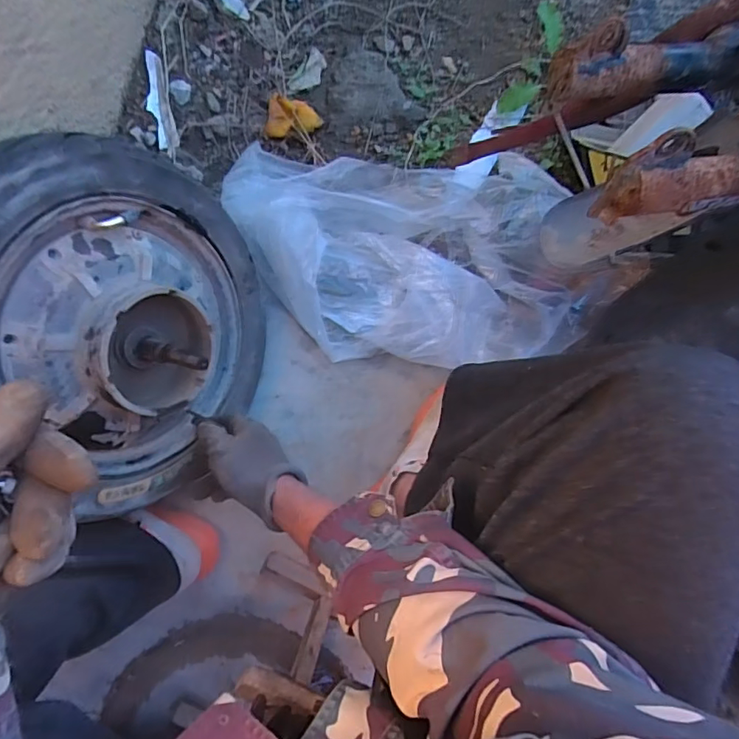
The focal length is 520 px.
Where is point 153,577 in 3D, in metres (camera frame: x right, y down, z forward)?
(-0.231, 0.224, 0.545)

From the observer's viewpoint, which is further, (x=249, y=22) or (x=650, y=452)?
(x=249, y=22)

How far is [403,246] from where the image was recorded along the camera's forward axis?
0.717 meters

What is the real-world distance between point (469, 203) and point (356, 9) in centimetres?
36.0

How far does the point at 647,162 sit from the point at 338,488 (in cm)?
52.2

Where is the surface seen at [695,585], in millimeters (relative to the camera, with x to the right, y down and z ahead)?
(176, 117, 269)

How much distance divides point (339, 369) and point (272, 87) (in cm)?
42.1

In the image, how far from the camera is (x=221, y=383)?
2.045 ft

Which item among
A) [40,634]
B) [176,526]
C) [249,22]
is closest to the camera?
[40,634]

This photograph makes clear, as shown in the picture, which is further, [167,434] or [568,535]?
[167,434]

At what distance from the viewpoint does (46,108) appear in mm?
555

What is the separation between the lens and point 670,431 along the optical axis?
0.883 ft

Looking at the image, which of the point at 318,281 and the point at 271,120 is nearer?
the point at 318,281

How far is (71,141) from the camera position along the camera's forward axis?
0.441 m

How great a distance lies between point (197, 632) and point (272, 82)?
778mm

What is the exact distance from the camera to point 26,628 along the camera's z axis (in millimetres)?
388

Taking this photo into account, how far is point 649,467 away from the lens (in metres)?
0.274

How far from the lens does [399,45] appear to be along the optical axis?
80.1 centimetres

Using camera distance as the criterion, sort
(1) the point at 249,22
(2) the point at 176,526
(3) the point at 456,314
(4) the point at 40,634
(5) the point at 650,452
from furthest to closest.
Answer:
(1) the point at 249,22
(3) the point at 456,314
(2) the point at 176,526
(4) the point at 40,634
(5) the point at 650,452

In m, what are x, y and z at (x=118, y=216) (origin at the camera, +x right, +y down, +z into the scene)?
(-0.223, -0.134, 0.474)

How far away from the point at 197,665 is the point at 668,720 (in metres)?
0.640

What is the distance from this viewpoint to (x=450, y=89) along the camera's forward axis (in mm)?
806

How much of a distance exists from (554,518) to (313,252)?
0.432 m
